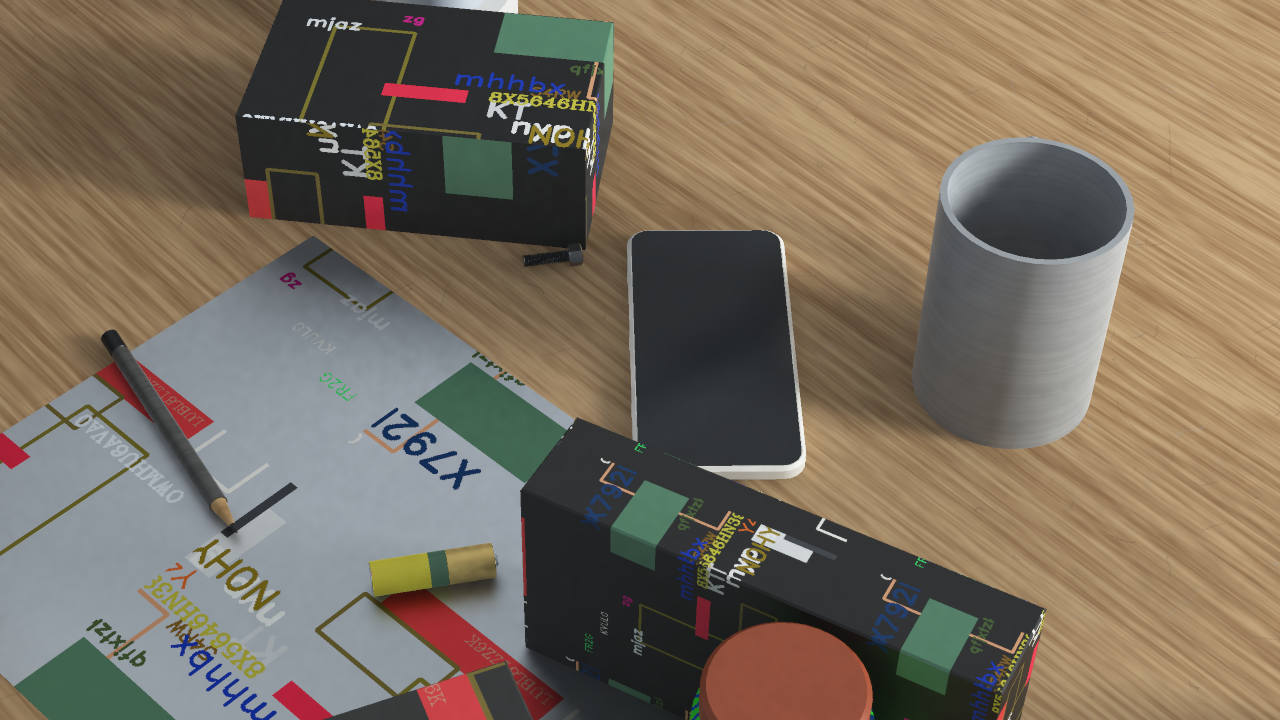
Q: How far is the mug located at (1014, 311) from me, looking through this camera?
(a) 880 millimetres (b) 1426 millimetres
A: (a)
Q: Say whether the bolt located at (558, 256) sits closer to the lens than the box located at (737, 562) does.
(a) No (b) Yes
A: (a)
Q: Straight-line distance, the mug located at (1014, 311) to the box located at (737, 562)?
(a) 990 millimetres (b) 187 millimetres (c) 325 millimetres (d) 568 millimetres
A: (b)
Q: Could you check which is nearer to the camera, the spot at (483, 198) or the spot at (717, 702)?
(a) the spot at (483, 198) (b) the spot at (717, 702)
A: (b)
